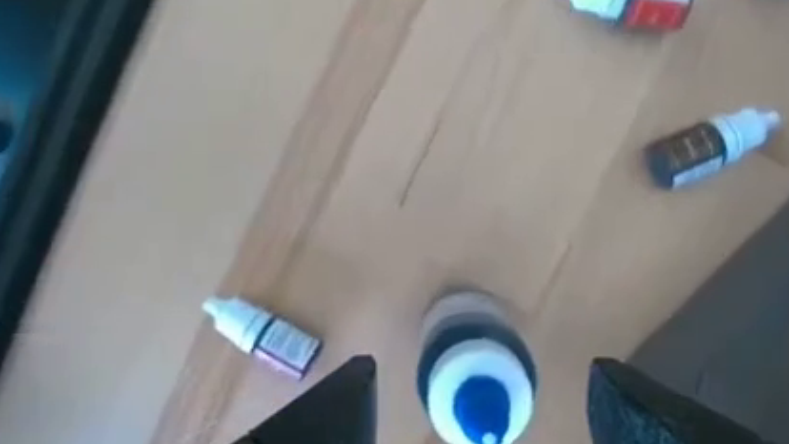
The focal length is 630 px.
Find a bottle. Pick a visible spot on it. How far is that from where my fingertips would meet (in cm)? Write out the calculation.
Where the fingertips would meet: at (480, 384), depth: about 10.9 cm
Bottle: at (694, 153), depth: about 22.5 cm
Ahead = object depth - fingertip depth = 22.5 - 10.9 = 11.6 cm
Right of the fingertips: about 8.9 cm
Down from the fingertips: about -6.4 cm
Distance = sqrt(ahead^2 + right^2 + down^2) = sqrt(11.6^2 + 8.9^2 + (-6.4)^2) = 16.0 cm
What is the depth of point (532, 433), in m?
0.259
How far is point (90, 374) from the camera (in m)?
0.260
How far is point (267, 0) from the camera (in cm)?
23.8
